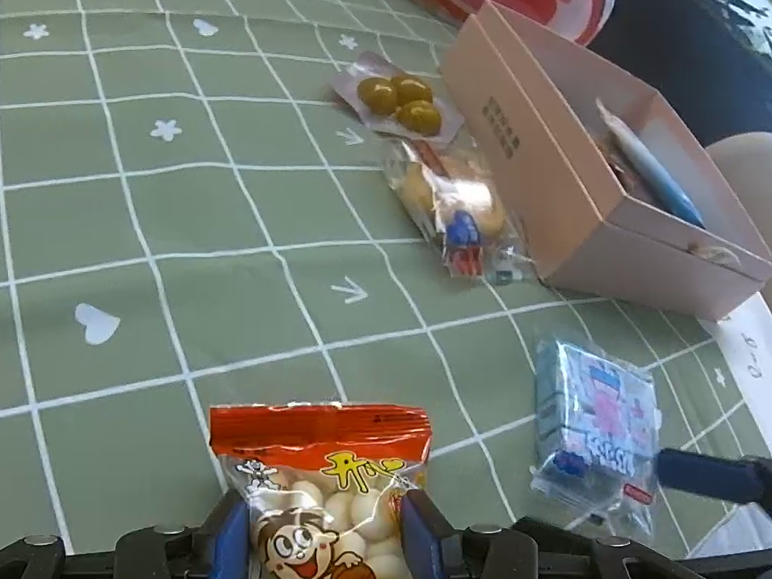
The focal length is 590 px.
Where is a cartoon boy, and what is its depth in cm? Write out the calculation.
Position in the image: (295, 543)
Endpoints: (272, 575), (361, 560)
Size in pixels = sqrt((361 - 272)^2 + (575 - 560)^2) = 90 px
True size ≈ 2.1 cm
Distance from the camera = focal length * true size / size in pixels = 590 * 2.1 / 90 = 13.8 cm
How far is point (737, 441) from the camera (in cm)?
30.2
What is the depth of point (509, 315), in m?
0.265
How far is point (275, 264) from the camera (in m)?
0.227
